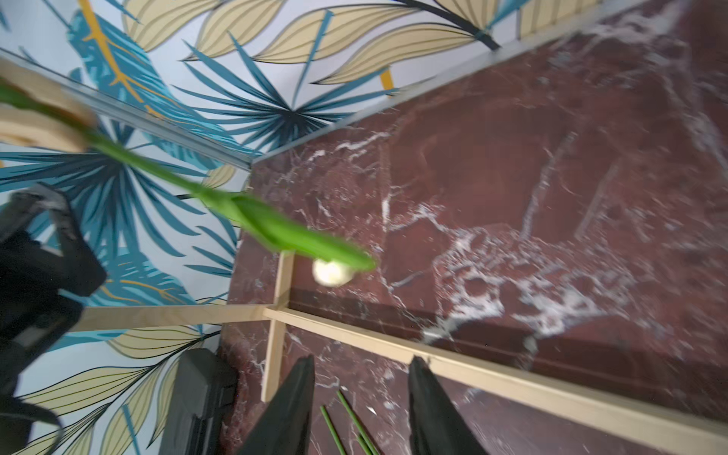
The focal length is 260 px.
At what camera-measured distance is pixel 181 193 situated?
2.140ft

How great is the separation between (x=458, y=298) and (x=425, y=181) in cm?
14.5

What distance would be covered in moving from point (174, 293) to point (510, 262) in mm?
722

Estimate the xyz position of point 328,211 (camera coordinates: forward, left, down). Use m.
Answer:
(0.460, 0.051, -0.022)

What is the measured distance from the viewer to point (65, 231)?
0.525ft

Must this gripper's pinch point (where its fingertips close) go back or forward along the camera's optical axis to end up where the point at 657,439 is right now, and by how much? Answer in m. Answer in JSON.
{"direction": "forward", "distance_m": 0.059}

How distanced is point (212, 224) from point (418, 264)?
613 mm

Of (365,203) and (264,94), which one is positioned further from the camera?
(264,94)

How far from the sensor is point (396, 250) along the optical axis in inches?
13.79

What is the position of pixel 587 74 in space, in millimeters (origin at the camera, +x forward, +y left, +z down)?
(249, -225, -136)

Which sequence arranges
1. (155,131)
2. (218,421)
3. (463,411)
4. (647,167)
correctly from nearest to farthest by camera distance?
(647,167)
(463,411)
(218,421)
(155,131)

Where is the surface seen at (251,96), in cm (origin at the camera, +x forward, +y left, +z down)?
(48.5, 20.0, -22.6)

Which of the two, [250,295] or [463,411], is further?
[250,295]

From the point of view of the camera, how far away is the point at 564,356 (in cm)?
21.9

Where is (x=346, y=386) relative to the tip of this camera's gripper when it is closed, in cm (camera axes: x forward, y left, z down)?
(26.2, 1.6, 16.2)

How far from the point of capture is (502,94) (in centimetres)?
29.9

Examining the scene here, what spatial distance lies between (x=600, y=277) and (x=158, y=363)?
0.82 m

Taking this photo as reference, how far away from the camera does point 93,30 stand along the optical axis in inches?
15.12

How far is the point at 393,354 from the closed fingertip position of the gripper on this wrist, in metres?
0.20

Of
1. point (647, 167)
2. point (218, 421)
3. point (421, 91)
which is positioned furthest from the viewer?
point (218, 421)

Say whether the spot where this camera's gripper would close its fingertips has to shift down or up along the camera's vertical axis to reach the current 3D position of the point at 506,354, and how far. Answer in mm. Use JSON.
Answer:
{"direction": "down", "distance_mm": 66}

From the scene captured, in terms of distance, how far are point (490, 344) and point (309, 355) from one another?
27.9 centimetres

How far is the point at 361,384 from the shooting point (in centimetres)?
34.3

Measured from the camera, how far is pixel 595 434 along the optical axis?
198 millimetres

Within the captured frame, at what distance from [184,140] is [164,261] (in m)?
0.28

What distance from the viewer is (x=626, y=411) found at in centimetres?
16.3

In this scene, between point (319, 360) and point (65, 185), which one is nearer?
point (319, 360)
